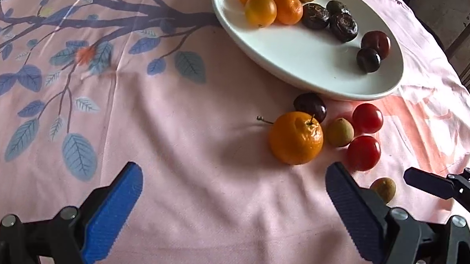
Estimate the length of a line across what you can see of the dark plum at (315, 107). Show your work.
Actual size ≈ 3.0 cm
Edge pixels: (296, 97), (327, 113)
Apparent size = sqrt((327 - 296)^2 + (113 - 97)^2) = 35 px
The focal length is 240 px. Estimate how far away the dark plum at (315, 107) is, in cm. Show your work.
Depth = focal length * actual size / apparent size = 240 * 3.0 / 35 = 20.6 cm
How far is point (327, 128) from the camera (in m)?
0.198
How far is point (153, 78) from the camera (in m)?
0.204
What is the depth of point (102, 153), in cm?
15.7
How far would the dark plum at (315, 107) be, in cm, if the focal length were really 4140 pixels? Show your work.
Depth = focal length * actual size / apparent size = 4140 * 3.0 / 35 = 354.9 cm
